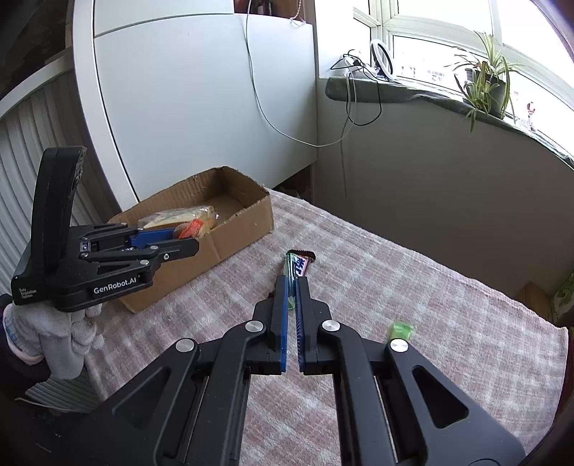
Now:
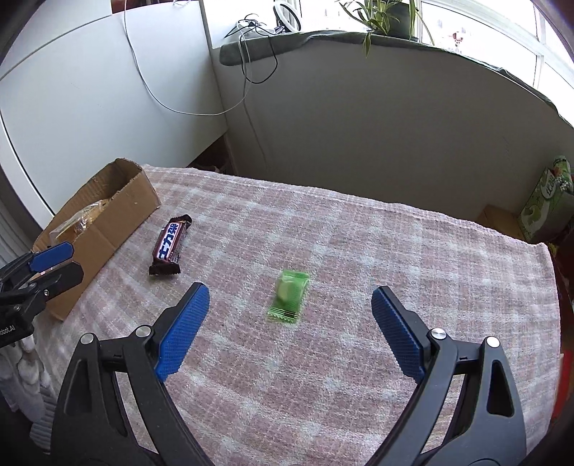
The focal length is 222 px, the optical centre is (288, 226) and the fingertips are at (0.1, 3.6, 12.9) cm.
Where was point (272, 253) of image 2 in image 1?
[386, 305]
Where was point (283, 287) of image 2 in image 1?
[395, 334]
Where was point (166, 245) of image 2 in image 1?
[294, 278]
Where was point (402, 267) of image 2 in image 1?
[471, 332]
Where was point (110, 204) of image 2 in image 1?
[233, 219]
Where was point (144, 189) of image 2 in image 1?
[265, 211]
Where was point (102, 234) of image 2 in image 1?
[213, 244]
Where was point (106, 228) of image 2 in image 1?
[219, 240]
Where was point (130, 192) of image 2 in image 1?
[254, 212]
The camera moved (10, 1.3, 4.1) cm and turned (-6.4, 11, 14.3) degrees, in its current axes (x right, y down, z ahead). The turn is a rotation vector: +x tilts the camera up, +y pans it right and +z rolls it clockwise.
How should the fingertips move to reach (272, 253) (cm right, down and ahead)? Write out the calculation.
In image 1: (386, 305)
Lens distortion: too large to triangulate
Estimated depth ≈ 21.5 cm
Right of the camera = (x - centre x) * depth / focal length = (272 - 288) * 21.5 / 222 = -1.5 cm
Down from the camera = (y - centre y) * depth / focal length = (253 - 226) * 21.5 / 222 = 2.6 cm
From the fingertips = (right, down, depth) - fingertips = (-1.5, 2.6, 21.5) - (0.1, 3.6, 12.9) = (-1.6, -1.0, 8.6) cm
Between the fingers? no
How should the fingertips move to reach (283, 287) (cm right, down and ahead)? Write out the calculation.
In image 1: (395, 334)
Lens distortion: too large to triangulate
Estimated depth ≈ 18.5 cm
Right of the camera = (x - centre x) * depth / focal length = (283 - 288) * 18.5 / 222 = -0.4 cm
Down from the camera = (y - centre y) * depth / focal length = (287 - 226) * 18.5 / 222 = 5.1 cm
From the fingertips = (right, down, depth) - fingertips = (-0.4, 5.1, 18.5) - (0.1, 3.6, 12.9) = (-0.5, 1.5, 5.6) cm
Between the fingers? no
